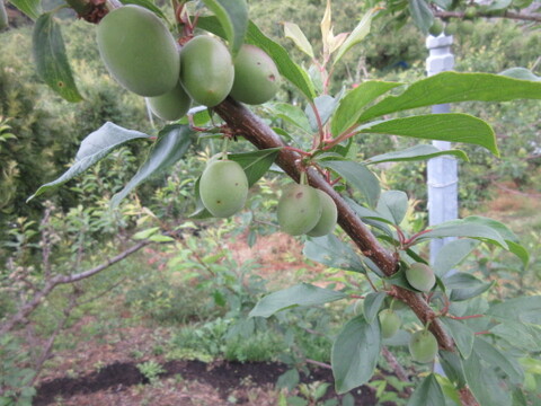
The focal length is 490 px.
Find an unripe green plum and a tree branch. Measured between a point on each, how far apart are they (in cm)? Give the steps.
Unripe green plum: pixel (139, 51), depth ~ 19.9 cm
Tree branch: pixel (345, 211), depth ~ 28.5 cm
Difference in the image plane ~ 11.8 cm
Depth difference = 28.5 - 19.9 = 8.6 cm
Total distance = sqrt(difference in the image plane**2 + depth difference**2) = sqrt(11.8**2 + 8.6**2) = 14.6 cm
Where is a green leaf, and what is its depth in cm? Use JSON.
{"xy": [440, 129], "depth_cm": 21.9}
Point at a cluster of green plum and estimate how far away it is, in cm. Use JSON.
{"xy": [178, 65], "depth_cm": 21.0}
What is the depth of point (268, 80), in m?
0.222
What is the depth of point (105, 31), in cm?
20.0
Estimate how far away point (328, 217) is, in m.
0.268
